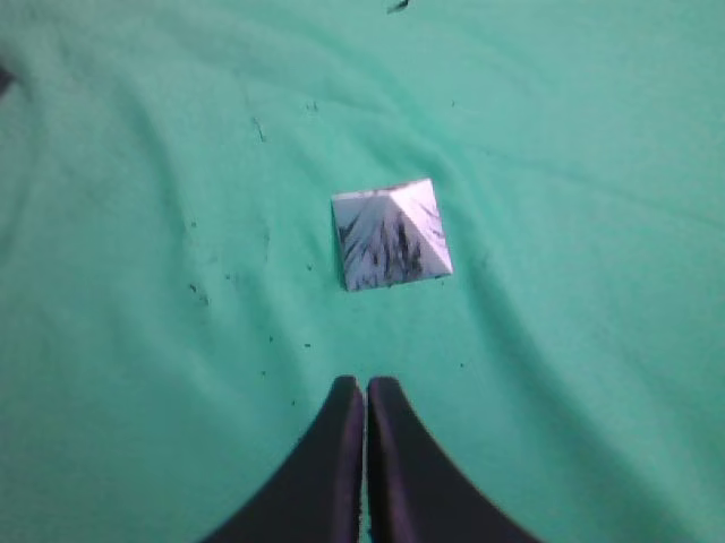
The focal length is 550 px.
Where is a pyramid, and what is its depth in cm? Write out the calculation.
Position in the image: (391, 238)
Edges: (339, 244), (441, 226)
Apparent span = sqrt((441 - 339)**2 + (244 - 226)**2) = 104 px
Physical span ~ 6.1 cm
Distance = focal length * physical span / apparent span = 550 * 6.1 / 104 = 32.3 cm
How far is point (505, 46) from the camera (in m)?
0.36
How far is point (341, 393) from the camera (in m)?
0.10
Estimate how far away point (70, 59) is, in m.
0.37
